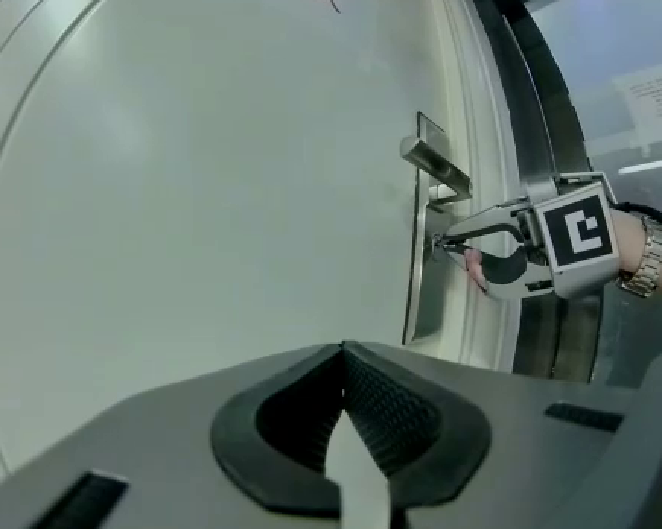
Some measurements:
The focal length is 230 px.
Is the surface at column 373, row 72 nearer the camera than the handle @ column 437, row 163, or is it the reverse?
the handle @ column 437, row 163
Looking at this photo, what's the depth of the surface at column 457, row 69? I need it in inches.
approximately 12.3 in
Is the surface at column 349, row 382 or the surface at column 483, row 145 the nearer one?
the surface at column 349, row 382
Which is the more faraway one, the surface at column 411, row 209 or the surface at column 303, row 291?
the surface at column 411, row 209
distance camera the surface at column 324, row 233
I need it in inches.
approximately 8.5 in
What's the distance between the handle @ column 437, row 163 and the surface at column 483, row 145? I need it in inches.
approximately 8.5 in
